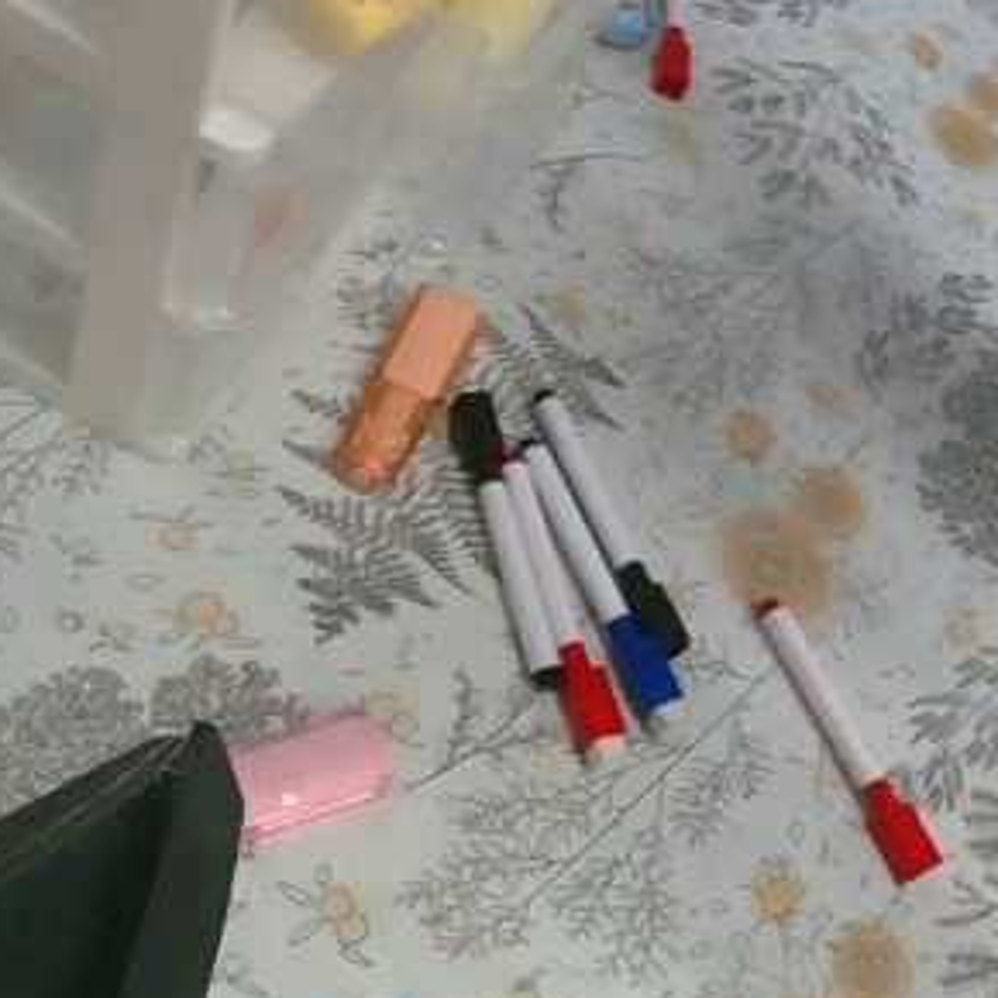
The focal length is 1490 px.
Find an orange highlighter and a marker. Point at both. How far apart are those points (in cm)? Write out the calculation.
Orange highlighter: at (438, 328), depth ≈ 50.0 cm
Marker: at (906, 844), depth ≈ 47.8 cm
Gap across the image ≈ 23.0 cm
Depth gap = 50.0 − 47.8 = 2.2 cm
Distance = √(gap across the image² + depth gap²) = √(23.0² + 2.2²) = 23.1 cm
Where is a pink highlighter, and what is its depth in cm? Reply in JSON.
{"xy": [318, 772], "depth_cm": 40.8}
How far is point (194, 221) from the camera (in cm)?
36.4
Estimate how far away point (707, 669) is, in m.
0.493
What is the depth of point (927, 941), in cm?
47.6
